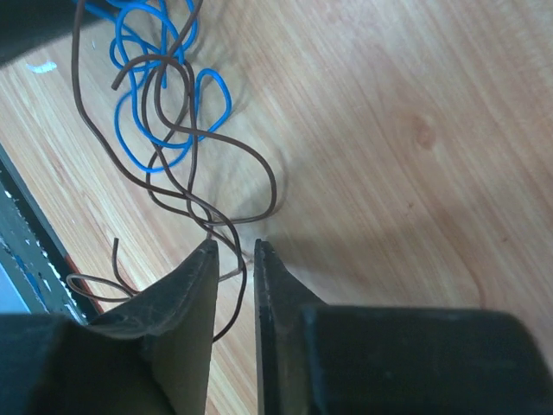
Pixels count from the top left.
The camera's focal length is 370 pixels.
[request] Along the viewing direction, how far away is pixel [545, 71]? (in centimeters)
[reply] 8.5
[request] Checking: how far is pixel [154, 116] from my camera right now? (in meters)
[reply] 0.158
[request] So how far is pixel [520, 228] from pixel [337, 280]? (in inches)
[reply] 2.3
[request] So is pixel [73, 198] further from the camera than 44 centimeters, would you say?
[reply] no
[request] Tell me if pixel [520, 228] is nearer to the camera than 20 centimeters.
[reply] yes
